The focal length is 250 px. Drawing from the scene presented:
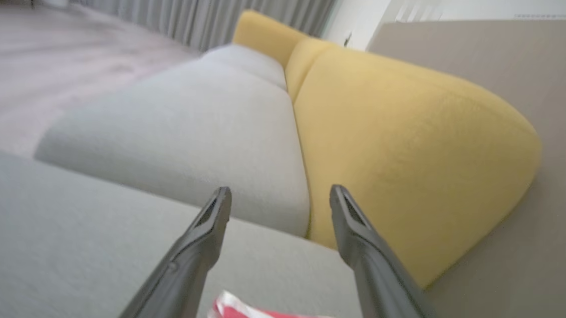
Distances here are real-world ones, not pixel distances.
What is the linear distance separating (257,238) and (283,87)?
4.357 ft

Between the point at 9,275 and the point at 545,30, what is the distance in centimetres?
98.2

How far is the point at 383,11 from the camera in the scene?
149.0cm

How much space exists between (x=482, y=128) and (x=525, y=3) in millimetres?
954

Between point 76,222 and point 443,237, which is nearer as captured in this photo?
point 76,222

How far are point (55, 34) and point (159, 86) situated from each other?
1808 mm

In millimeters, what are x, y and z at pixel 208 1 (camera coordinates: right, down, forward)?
(-893, -1891, 3019)

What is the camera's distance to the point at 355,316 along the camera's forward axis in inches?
12.07

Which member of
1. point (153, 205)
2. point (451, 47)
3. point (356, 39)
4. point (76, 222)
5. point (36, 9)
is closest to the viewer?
point (76, 222)

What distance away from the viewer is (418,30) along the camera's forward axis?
110.1 centimetres

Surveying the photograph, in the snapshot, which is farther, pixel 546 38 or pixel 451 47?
pixel 451 47

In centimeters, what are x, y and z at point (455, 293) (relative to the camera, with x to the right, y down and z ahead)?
(37.8, 29.5, 52.0)

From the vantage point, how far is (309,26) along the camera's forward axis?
3188 mm

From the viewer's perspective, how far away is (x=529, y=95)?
54.0 cm

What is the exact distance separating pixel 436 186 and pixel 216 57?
1431mm

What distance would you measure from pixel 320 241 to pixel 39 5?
10.905 ft

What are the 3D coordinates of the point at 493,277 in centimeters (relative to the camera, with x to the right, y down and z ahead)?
(41.7, 23.4, 47.1)

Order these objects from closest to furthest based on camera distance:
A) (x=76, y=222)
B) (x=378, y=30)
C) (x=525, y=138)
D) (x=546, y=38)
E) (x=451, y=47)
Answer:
(x=76, y=222) < (x=525, y=138) < (x=546, y=38) < (x=451, y=47) < (x=378, y=30)

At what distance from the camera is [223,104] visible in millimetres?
765

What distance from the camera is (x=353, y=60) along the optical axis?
84.5 cm

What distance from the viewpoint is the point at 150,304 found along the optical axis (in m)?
0.059

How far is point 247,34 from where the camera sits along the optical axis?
2.464 metres
